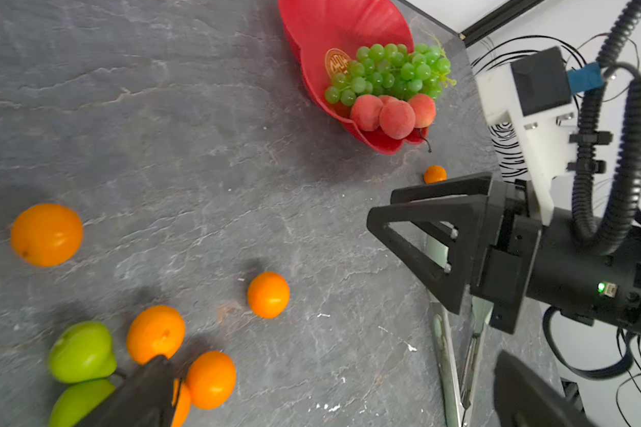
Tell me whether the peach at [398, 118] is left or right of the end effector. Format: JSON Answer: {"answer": "right"}
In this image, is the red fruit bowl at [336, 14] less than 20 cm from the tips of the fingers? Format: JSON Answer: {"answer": false}
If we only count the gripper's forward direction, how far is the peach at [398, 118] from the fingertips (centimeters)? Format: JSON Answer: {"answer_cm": 31.8}
